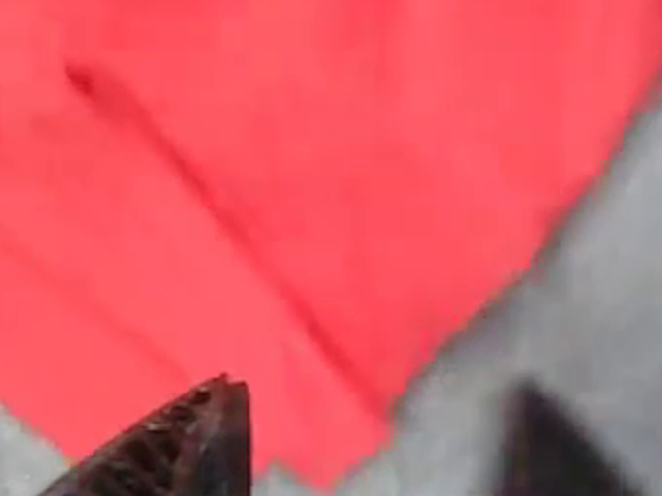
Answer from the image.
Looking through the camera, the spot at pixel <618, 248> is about 7.6 inches away.
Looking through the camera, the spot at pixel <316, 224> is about 7.4 inches away.
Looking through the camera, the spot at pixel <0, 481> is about 7.6 inches away.
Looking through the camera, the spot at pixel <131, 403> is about 7.5 inches away.
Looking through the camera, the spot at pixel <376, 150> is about 7.3 inches away.
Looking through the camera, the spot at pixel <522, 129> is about 7.4 inches away.
